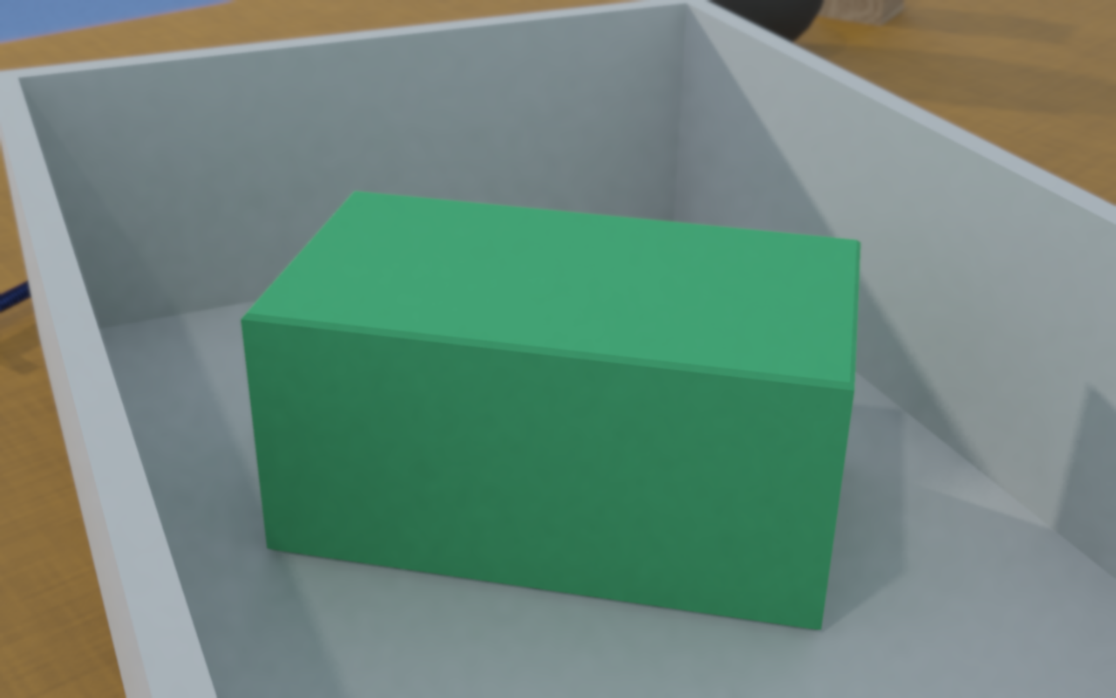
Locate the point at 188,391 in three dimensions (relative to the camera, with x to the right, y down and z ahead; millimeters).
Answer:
(-93, 11, 345)

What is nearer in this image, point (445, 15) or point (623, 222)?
point (623, 222)

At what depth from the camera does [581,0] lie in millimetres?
685

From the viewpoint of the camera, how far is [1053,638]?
0.878 feet

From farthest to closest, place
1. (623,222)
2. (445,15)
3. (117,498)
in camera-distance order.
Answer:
(445,15) > (623,222) > (117,498)

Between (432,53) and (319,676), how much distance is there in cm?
18.7

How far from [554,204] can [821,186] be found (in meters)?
0.09

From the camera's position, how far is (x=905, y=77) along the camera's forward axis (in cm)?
58.4

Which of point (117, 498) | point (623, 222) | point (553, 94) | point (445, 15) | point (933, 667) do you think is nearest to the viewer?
point (117, 498)

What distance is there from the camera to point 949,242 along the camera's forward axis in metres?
0.31

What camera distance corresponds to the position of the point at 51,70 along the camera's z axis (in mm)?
340

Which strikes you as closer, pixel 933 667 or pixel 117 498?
pixel 117 498

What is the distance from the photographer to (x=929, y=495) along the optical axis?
1.015 feet

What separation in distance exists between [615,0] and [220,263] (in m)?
0.36

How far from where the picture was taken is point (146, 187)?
360mm

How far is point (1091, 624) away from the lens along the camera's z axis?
0.27m

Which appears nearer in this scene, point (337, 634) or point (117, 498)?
point (117, 498)

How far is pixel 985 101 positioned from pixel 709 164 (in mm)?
203

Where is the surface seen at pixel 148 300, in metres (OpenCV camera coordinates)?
(-0.113, -0.013, 0.375)

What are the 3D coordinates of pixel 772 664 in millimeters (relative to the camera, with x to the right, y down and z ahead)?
(41, 60, 260)

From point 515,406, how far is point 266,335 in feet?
0.16

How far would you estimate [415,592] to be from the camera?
277 mm

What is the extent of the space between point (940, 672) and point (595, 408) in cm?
8.3
